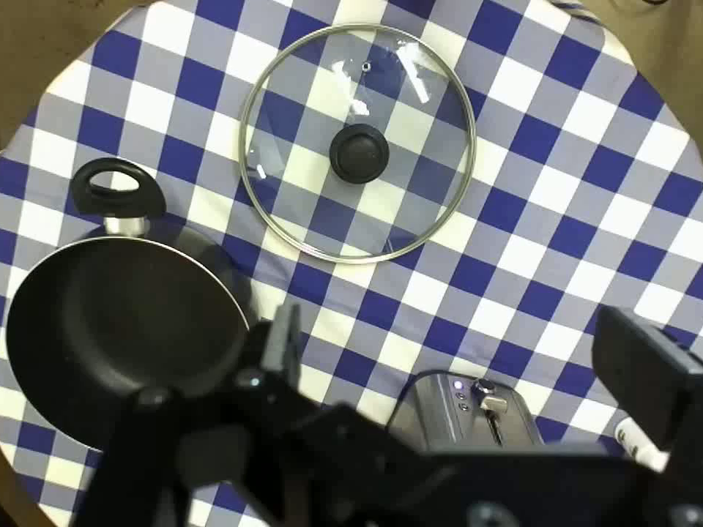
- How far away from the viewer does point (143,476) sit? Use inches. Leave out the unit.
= 3.4
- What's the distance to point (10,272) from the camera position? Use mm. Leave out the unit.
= 618
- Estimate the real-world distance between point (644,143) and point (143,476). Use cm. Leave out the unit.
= 61.5
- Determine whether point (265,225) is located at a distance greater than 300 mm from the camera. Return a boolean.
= True
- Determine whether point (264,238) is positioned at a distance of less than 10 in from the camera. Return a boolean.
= False
